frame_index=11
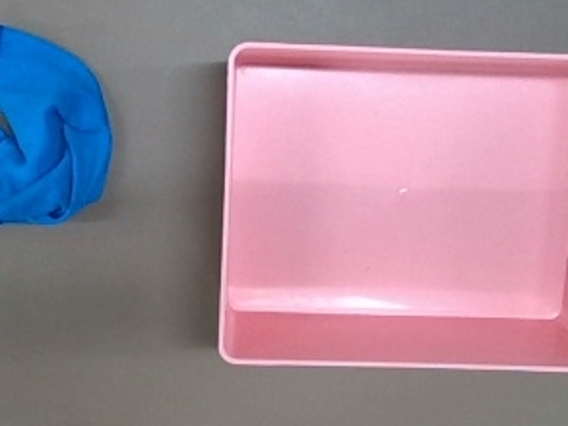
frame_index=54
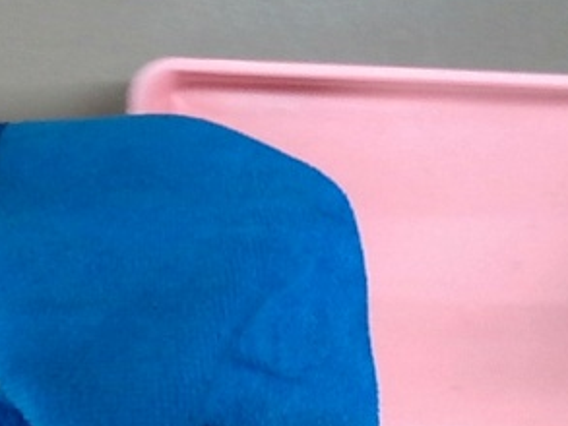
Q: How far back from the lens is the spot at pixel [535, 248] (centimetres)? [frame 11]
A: ~69cm
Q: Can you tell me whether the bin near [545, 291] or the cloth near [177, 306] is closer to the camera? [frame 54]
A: the cloth
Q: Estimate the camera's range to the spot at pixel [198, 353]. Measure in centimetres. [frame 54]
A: ~14cm
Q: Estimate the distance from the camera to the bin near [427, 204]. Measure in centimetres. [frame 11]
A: ~67cm
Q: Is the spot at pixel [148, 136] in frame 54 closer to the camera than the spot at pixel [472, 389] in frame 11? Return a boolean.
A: true
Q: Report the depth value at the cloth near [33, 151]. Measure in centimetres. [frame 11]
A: ~58cm
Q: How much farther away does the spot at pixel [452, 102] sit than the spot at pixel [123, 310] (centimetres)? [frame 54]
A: ~21cm
